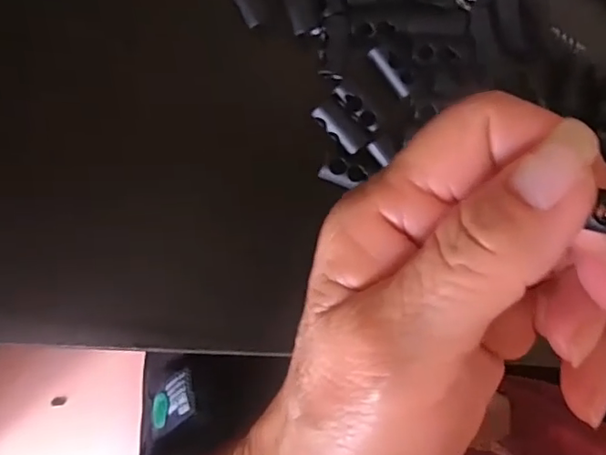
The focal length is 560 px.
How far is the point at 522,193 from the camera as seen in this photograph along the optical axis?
10.8cm

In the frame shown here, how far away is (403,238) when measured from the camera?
125 mm

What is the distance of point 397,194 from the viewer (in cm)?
12.6

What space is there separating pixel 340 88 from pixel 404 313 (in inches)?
3.27

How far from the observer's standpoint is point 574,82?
0.17m

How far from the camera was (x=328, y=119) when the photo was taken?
0.555 ft

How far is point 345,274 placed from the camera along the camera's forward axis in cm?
12.7

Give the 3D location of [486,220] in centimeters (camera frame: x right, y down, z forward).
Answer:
(3.7, -0.2, 10.8)

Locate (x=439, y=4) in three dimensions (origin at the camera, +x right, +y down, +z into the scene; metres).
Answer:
(0.043, -0.070, 0.166)

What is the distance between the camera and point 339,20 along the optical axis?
16.7 cm

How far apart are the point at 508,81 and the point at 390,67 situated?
3.8 cm

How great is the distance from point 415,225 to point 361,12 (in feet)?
0.26

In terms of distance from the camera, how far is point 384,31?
16.7 cm

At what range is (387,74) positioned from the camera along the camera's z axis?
0.17 metres

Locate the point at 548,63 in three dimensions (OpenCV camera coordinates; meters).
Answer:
(0.079, -0.053, 0.167)

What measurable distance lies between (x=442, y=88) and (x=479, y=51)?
0.056 ft
